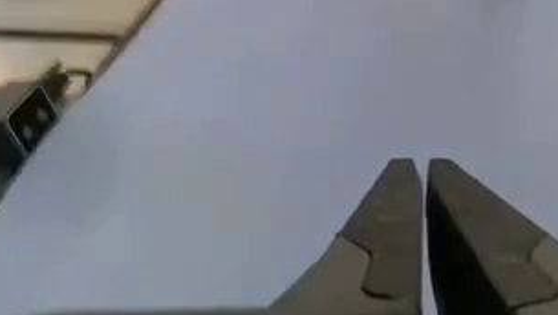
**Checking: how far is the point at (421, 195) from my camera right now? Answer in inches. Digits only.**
3.5

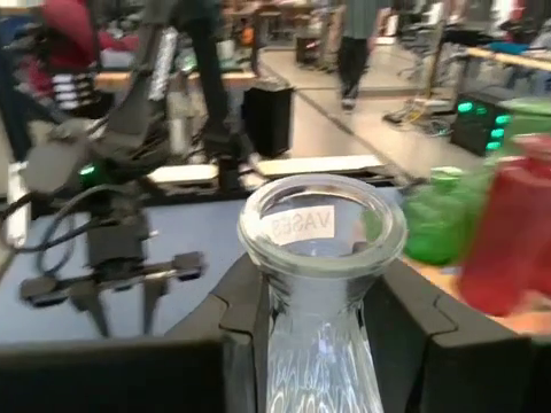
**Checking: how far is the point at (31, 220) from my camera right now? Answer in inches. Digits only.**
26.3

